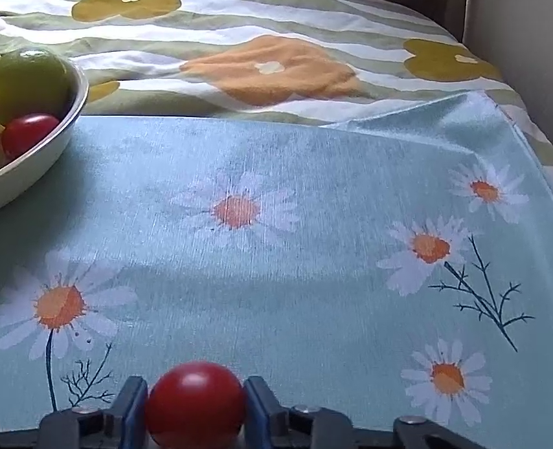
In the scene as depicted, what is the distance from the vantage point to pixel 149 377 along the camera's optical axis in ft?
0.539

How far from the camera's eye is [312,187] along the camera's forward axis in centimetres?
25.7

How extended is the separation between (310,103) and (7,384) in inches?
23.86

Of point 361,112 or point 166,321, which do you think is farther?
point 361,112

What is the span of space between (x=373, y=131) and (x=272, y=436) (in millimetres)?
271

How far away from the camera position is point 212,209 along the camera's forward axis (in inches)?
9.24

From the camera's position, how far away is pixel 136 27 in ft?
2.901

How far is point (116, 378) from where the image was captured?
16.2 cm

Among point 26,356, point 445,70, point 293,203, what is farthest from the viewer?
point 445,70

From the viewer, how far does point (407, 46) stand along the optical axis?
36.51 inches

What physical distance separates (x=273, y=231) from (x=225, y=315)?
0.177 ft

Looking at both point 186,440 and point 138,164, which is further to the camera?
point 138,164

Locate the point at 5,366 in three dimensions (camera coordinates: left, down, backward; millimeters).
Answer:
(103, 54, -158)

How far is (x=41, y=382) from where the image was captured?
15.6cm

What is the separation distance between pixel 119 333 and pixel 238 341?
0.047 m

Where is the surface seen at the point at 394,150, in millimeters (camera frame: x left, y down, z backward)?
(-74, -47, -294)

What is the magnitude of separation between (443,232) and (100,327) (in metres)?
0.173

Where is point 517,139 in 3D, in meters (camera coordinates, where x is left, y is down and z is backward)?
(-0.161, -0.058, -0.287)

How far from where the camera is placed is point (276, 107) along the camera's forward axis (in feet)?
2.224

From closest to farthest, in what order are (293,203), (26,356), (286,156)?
(26,356) < (293,203) < (286,156)

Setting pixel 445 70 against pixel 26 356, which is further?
pixel 445 70

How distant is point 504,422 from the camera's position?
0.162 m

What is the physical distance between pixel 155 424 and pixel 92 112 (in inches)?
22.44
